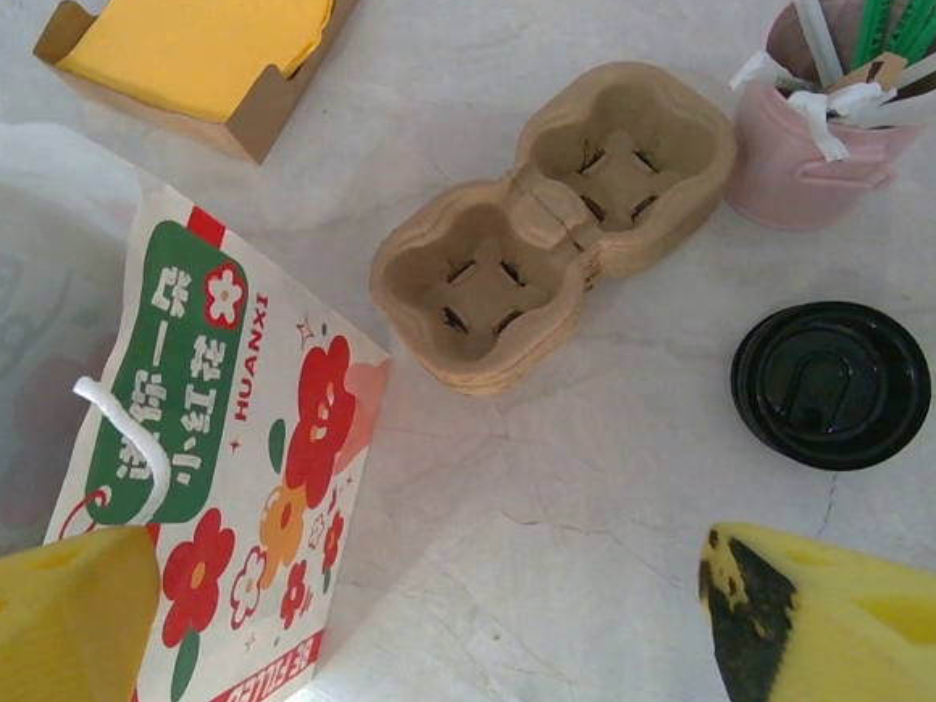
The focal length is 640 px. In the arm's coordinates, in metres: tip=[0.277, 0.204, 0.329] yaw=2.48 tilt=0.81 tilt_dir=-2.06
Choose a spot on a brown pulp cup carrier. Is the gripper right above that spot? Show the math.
Brown pulp cup carrier: at (552, 220)
Where the gripper would land: (517, 543)
Gap right in the image: about 0.032 m
Gap up in the image: about 0.168 m
Image right, in the arm's axes = (cos(yaw), sin(yaw)) = (cos(2.48), sin(2.48)) = (-0.789, 0.614)
Image up, in the arm's axes = (-sin(yaw), cos(yaw)) = (-0.614, -0.789)
Move = gap right * image right + gap up * image up = 0.032 * (-0.789, 0.614) + 0.168 * (-0.614, -0.789) = (-0.128, -0.113) m
Target = tip + move = (0.277, 0.204) + (-0.128, -0.113) = (0.149, 0.091) m
Distance to move = sqrt((-0.128)^2 + (-0.113)^2) = 0.171 m
Lined up (within 0.02 m)? 0.171 >= 0.02, so no
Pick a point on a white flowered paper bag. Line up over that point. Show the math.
White flowered paper bag: at (217, 462)
Where the gripper would land: (517, 543)
Gap right in the image: about -0.096 m
Gap up in the image: about 0.029 m
Image right, in the arm's axes = (cos(yaw), sin(yaw)) = (cos(2.48), sin(2.48)) = (-0.789, 0.614)
Image up, in the arm's axes = (-sin(yaw), cos(yaw)) = (-0.614, -0.789)
Move = gap right * image right + gap up * image up = -0.096 * (-0.789, 0.614) + 0.029 * (-0.614, -0.789) = (0.058, -0.082) m
Target = tip + move = (0.277, 0.204) + (0.058, -0.082) = (0.335, 0.122) m
Distance to move = sqrt(0.058^2 + (-0.082)^2) = 0.100 m
Already lined up (within 0.02 m)? 0.100 >= 0.02, so no
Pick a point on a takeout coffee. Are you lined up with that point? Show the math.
Takeout coffee: at (828, 384)
Where the gripper would land: (517, 543)
Gap right in the image: about 0.178 m
Gap up in the image: about 0.081 m
Image right, in the arm's axes = (cos(yaw), sin(yaw)) = (cos(2.48), sin(2.48)) = (-0.789, 0.614)
Image up, in the arm's axes = (-sin(yaw), cos(yaw)) = (-0.614, -0.789)
Move = gap right * image right + gap up * image up = 0.178 * (-0.789, 0.614) + 0.081 * (-0.614, -0.789) = (-0.190, 0.045) m
Target = tip + move = (0.277, 0.204) + (-0.190, 0.045) = (0.087, 0.249) m
Distance to move = sqrt((-0.190)^2 + 0.045^2) = 0.195 m
Lined up (within 0.02 m)? 0.195 >= 0.02, so no
